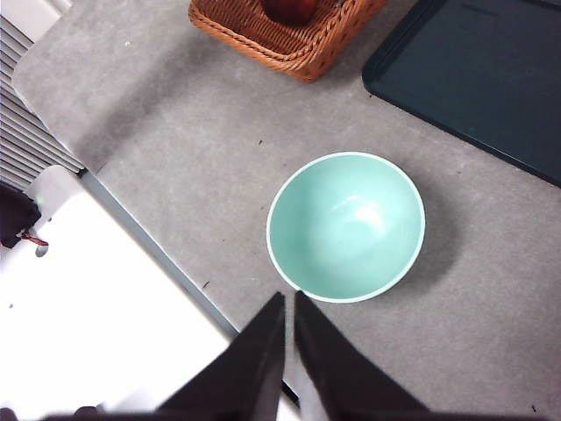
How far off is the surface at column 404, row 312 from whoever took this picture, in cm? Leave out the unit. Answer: 31.1
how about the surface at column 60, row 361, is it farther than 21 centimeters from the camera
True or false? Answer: true
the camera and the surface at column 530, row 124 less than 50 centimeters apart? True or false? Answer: true
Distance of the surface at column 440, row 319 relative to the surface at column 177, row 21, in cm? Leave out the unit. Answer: 50.3
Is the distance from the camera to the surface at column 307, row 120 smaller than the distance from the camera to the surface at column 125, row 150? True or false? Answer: true
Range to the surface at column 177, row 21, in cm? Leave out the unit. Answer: 55.1
